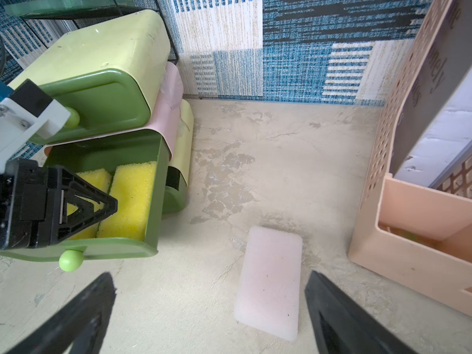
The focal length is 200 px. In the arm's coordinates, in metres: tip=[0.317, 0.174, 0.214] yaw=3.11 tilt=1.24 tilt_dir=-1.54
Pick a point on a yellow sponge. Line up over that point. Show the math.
Yellow sponge: pixel (133, 180)
Spot straight below the gripper: (243, 344)
Offset right in the image ≈ -0.135 m
Offset up in the image ≈ 0.170 m
Image right, in the arm's axes = (cos(yaw), sin(yaw)) = (cos(3.11), sin(3.11)) = (-1.000, 0.032)
Image up, in the arm's axes = (-sin(yaw), cos(yaw)) = (-0.032, -1.000)
Move = offset right × image right + offset up × image up = -0.135 × (-1.000, 0.032) + 0.170 × (-0.032, -1.000) = (0.130, -0.174) m
Goal = tip + move = (0.317, 0.174) + (0.130, -0.174) = (0.447, 0.000) m
Distance to move = √(0.130² + (-0.174)²) = 0.217 m
Lined up before moving (within 0.02 m)? 0.217 ≥ 0.02, so no
